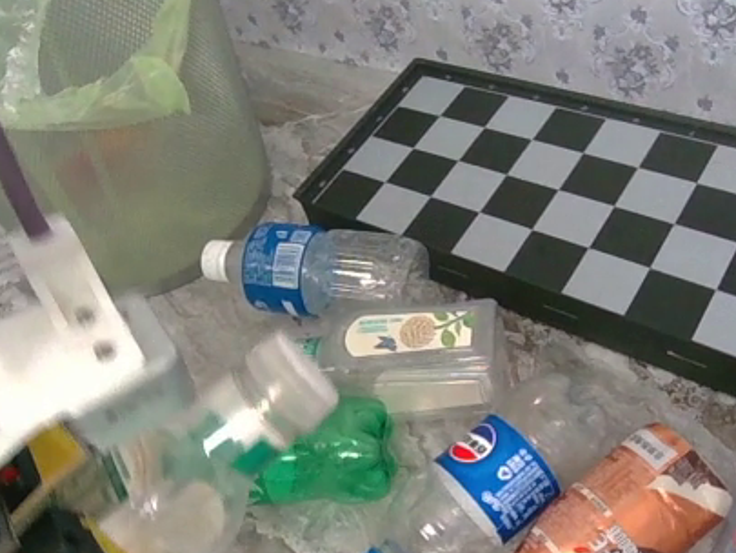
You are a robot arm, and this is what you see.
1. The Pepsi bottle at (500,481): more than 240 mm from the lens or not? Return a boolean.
true
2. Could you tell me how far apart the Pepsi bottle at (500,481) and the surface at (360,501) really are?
87 mm
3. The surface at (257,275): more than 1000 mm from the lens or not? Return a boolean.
false
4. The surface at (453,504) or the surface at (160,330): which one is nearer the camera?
the surface at (160,330)
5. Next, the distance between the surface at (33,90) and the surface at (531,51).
405 mm
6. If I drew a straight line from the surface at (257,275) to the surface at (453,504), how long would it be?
210 mm
